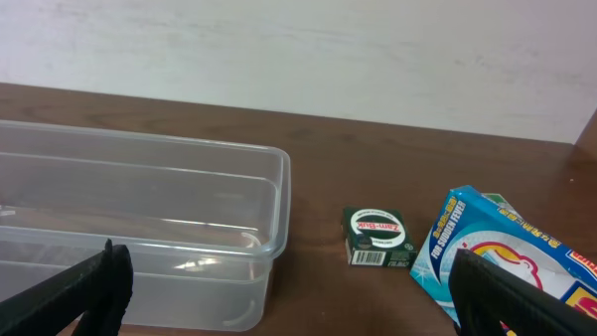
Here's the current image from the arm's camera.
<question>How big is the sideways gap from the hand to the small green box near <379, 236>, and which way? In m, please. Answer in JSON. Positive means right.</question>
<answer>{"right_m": 0.087}</answer>
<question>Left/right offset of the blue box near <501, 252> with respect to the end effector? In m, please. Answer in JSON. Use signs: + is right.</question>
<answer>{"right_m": 0.156}</answer>
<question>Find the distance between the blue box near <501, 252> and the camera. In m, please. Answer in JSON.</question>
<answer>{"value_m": 0.237}</answer>
